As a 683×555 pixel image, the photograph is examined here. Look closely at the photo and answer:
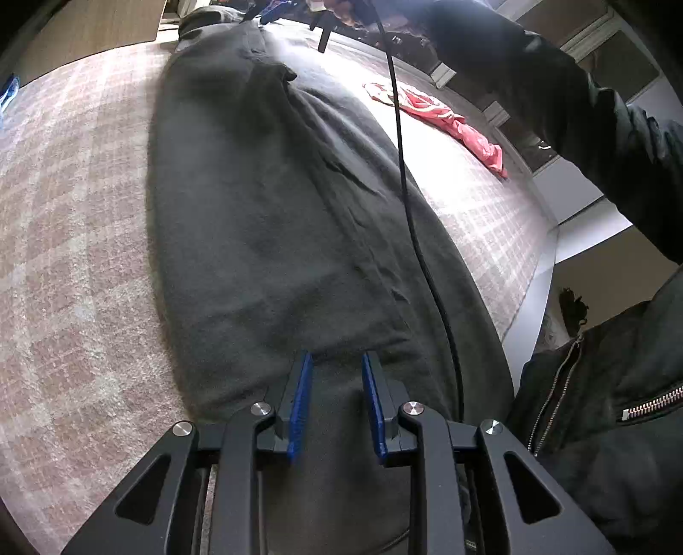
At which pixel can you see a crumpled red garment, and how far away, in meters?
[431,110], 0.387 meters

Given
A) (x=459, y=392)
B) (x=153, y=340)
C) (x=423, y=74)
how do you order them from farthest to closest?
(x=423, y=74) > (x=459, y=392) > (x=153, y=340)

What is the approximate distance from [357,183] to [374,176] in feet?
0.087

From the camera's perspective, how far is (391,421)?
72mm

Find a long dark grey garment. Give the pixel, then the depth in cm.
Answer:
(264, 222), 15.4 cm

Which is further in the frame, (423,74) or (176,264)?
(423,74)

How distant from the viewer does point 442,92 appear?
27.14 inches

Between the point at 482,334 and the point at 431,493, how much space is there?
18.8cm

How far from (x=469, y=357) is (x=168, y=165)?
0.861 ft

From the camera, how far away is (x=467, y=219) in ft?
0.999

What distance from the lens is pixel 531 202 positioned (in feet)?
2.146

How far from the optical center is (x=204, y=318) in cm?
11.6

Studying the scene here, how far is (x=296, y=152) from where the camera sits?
0.620 ft

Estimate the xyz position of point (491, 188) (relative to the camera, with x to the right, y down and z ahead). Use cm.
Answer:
(30.2, -19.6, 43.0)

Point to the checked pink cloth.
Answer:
(72, 256)

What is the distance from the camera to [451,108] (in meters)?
0.612

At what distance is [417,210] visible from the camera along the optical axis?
8.82 inches

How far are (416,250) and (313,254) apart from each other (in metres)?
0.089

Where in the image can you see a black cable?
[405,192]

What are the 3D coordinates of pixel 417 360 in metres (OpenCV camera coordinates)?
(0.050, 0.045, 0.154)

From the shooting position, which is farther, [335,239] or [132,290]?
[335,239]
